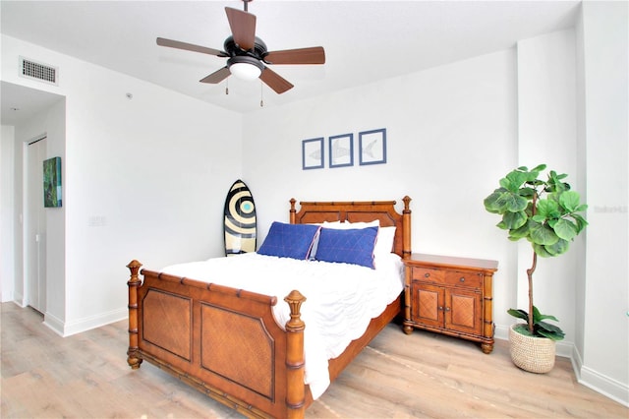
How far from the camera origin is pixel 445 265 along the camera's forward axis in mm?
2695

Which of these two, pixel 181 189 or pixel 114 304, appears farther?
pixel 181 189

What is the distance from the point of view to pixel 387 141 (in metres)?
3.52

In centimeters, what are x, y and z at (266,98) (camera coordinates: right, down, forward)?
(-67, -156, 412)

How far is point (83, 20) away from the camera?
2.40m

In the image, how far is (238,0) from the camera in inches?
84.4

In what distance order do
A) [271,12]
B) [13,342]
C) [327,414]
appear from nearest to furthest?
[327,414] → [271,12] → [13,342]

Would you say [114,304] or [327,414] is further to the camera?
[114,304]

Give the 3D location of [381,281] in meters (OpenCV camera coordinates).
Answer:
(0.59, 0.64, 2.58)

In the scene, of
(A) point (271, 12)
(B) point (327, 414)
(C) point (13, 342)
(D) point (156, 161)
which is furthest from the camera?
(D) point (156, 161)

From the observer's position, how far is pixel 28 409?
1.89 metres

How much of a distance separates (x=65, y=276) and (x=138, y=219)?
2.92ft

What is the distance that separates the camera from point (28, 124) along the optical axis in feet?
12.3

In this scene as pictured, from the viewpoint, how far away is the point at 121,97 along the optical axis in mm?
3391

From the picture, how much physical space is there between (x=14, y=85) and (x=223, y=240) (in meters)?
2.85

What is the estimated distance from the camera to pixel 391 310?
2.82m

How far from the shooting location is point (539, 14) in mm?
2334

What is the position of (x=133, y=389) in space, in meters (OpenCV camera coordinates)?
(-1.28, 1.27, 2.06)

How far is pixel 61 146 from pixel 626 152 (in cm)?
485

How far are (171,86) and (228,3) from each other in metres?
1.94

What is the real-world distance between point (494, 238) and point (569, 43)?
71.0 inches

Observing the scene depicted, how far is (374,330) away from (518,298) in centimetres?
142
